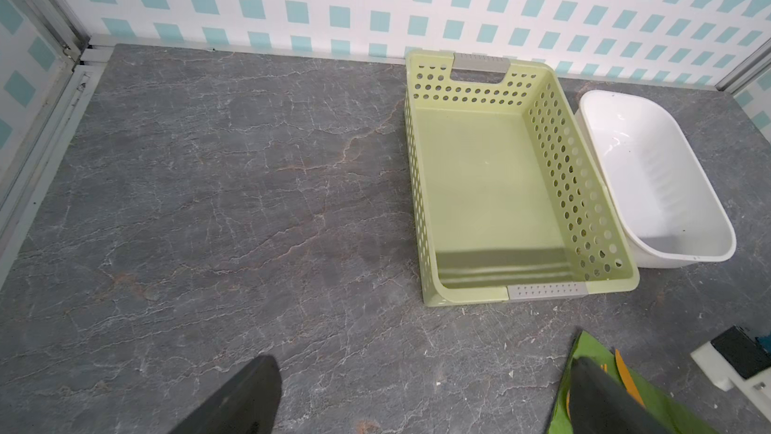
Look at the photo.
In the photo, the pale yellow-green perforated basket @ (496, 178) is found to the right of the gripper.
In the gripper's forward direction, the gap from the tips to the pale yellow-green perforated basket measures 33 centimetres.
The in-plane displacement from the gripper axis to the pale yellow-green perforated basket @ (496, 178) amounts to 11 centimetres right and 8 centimetres down.
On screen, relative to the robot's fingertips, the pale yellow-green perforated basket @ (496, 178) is higher.
